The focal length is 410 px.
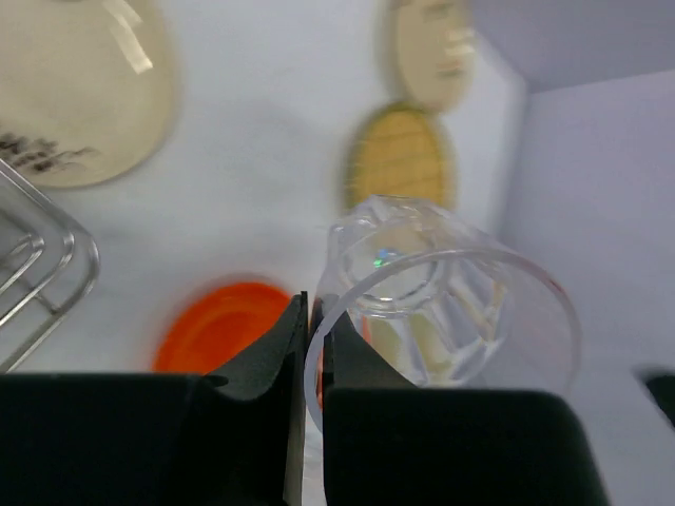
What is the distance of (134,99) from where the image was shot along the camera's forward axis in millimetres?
288

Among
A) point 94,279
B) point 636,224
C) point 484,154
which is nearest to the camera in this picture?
point 94,279

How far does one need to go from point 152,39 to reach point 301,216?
0.636 feet

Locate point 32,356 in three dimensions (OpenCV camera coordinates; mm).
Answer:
(-196, 65, 264)

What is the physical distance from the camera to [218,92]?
0.340m

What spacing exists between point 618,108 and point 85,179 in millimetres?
677

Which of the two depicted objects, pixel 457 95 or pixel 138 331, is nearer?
pixel 138 331

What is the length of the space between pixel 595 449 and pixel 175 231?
0.604 m

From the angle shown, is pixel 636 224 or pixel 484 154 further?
pixel 484 154

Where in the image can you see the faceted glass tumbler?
[443,307]

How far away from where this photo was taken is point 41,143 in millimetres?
254

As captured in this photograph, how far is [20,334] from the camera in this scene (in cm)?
25.9

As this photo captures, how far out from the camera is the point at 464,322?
0.556ft

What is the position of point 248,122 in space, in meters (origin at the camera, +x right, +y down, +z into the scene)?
(-0.077, -0.117, 0.364)

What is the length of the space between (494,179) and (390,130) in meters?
0.298

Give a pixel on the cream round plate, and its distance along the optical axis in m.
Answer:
[73,94], 0.264 m

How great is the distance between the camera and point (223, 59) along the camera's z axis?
0.341 meters

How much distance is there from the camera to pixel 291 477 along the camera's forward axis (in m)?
0.067

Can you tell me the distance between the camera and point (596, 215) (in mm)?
593
